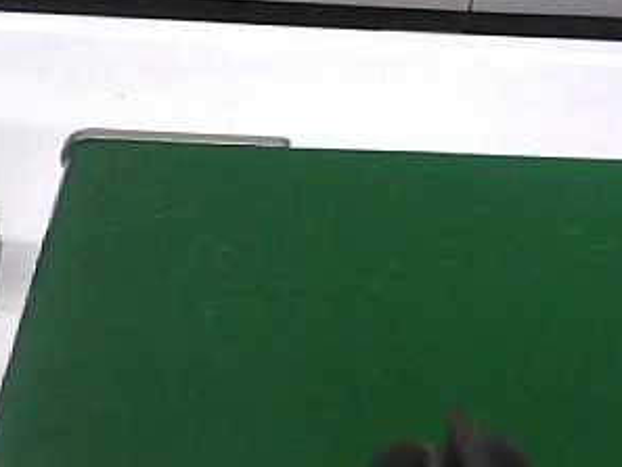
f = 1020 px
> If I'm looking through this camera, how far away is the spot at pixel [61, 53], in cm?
52.7cm
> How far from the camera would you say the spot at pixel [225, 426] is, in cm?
29.9cm
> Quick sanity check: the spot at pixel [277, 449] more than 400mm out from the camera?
No
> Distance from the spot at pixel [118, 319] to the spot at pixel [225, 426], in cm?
5.2cm
